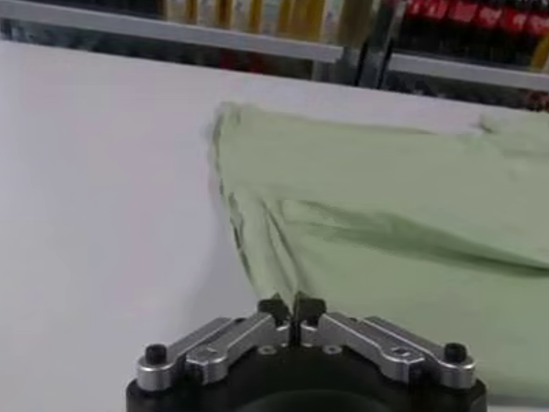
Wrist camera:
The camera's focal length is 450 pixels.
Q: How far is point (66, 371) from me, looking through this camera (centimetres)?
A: 19.7 cm
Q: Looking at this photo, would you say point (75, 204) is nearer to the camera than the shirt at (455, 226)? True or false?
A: true
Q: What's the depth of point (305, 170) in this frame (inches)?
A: 15.0 in
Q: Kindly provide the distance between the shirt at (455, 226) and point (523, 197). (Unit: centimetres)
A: 11.8 cm
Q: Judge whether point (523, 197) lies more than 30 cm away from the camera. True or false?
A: true
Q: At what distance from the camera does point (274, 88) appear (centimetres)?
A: 54.0 cm
